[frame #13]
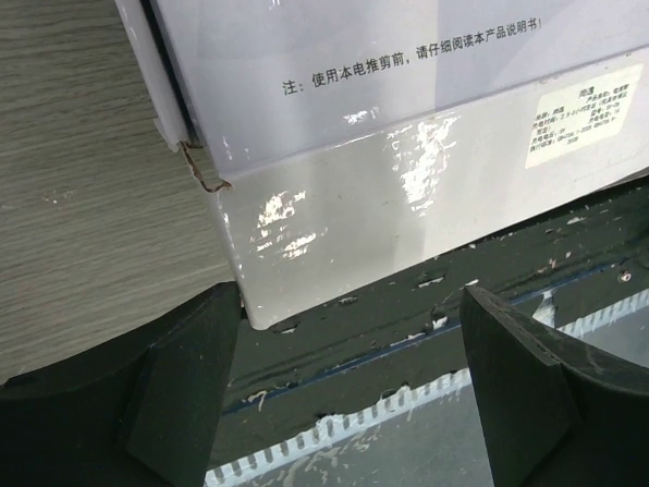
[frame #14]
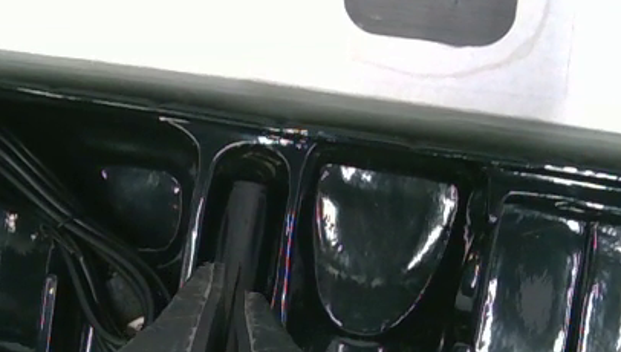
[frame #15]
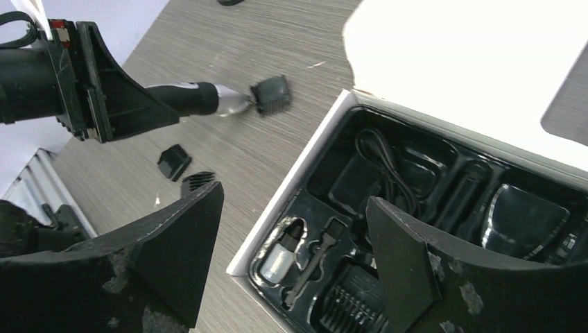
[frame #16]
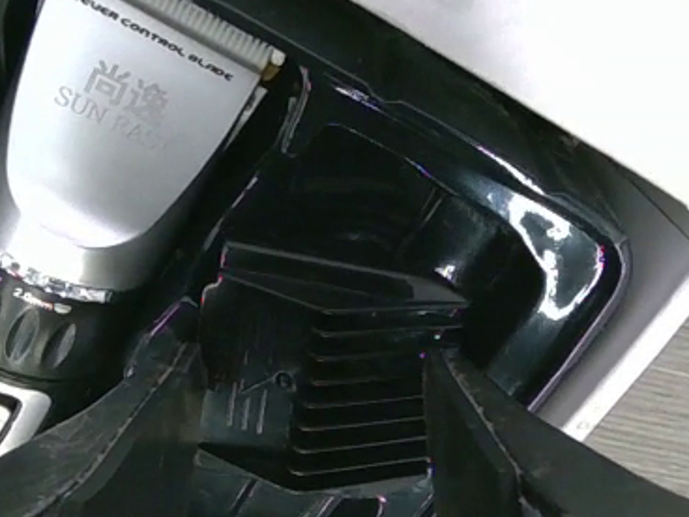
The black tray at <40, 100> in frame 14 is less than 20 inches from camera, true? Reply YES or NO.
YES
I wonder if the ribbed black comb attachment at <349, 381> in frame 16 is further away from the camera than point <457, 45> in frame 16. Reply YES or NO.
YES
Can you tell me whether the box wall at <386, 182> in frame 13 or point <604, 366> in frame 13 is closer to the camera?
point <604, 366> in frame 13
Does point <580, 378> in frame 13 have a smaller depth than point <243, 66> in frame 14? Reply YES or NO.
YES
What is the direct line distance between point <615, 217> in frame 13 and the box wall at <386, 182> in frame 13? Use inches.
11.4
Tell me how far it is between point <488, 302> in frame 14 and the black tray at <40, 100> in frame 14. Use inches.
5.8
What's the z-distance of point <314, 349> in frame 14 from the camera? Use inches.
7.6
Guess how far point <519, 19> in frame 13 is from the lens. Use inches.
5.3
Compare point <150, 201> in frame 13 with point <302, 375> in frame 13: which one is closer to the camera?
point <150, 201> in frame 13
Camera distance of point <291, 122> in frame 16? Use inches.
5.4
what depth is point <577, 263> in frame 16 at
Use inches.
5.6
